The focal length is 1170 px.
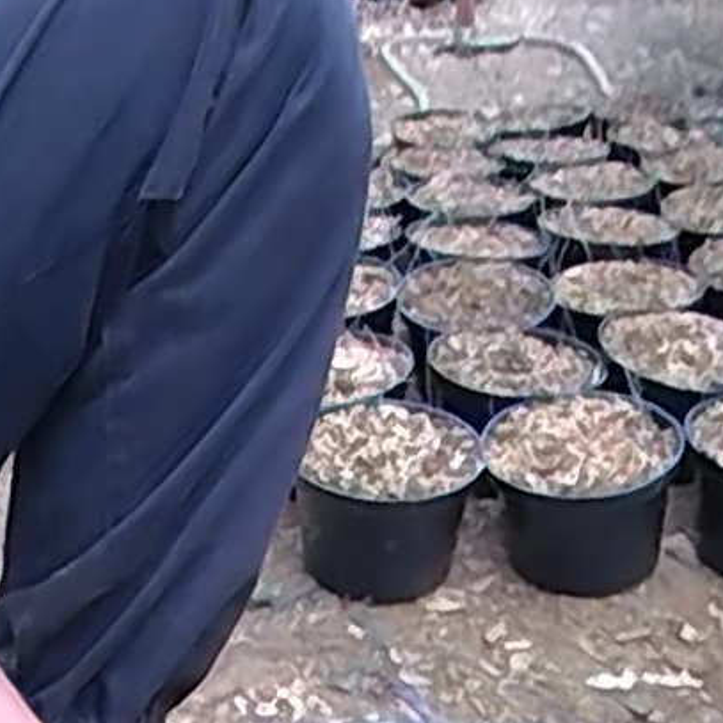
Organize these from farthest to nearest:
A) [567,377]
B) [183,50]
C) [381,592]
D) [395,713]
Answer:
1. [567,377]
2. [381,592]
3. [395,713]
4. [183,50]

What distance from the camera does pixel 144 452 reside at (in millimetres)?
476

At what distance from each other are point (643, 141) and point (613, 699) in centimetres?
96.2

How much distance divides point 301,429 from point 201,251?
10.8cm

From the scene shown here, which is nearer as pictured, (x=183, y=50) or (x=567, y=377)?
(x=183, y=50)

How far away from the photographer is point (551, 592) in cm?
87.5

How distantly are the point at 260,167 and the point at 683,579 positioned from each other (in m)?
0.56

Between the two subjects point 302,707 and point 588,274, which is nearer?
point 302,707

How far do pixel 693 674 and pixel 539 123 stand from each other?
1.05 meters

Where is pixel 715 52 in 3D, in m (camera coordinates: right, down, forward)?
(0.697, -0.610, 2.311)

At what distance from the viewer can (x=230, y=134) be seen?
44.0 cm

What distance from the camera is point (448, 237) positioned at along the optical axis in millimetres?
1259

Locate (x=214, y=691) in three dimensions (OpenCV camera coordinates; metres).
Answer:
(-0.097, 0.217, 0.762)

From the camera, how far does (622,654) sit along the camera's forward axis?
81.1cm

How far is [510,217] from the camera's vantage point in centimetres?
128.5

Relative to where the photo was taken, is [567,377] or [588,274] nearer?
[567,377]

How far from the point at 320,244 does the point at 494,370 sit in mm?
516

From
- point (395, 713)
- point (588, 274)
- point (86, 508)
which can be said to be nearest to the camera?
point (86, 508)

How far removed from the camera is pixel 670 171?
4.624 feet

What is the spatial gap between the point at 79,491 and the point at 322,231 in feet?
0.47

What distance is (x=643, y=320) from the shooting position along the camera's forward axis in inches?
41.01

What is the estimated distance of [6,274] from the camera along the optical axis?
429 mm

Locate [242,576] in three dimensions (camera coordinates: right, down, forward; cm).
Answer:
(-5.3, 9.6, 52.2)
